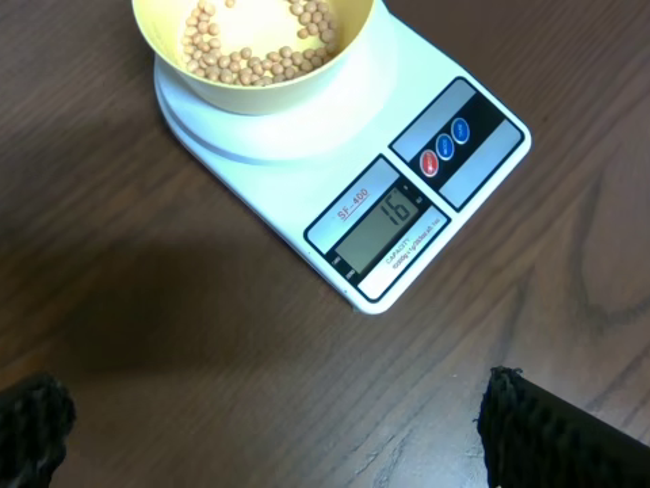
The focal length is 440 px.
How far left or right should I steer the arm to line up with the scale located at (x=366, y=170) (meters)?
right 0.051
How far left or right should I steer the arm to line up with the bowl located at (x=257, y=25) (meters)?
left 0.011
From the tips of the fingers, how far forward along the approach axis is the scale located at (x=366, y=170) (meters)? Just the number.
0.173
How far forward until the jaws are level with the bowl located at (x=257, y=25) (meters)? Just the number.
0.211
